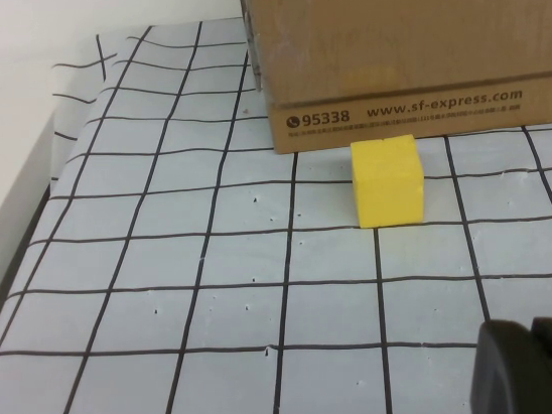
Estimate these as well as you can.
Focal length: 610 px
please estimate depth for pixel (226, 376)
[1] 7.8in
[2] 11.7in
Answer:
[2] 11.7in
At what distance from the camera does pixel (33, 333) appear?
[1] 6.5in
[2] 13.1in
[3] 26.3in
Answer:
[2] 13.1in
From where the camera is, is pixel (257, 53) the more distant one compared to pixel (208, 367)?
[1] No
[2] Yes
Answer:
[2] Yes
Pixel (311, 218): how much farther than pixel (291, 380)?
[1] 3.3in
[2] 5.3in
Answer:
[1] 3.3in
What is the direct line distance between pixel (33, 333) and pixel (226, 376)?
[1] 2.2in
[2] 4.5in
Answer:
[2] 4.5in
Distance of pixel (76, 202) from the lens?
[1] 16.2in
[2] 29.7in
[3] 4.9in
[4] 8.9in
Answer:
[1] 16.2in
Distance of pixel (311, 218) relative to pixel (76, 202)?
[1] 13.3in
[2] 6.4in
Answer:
[2] 6.4in
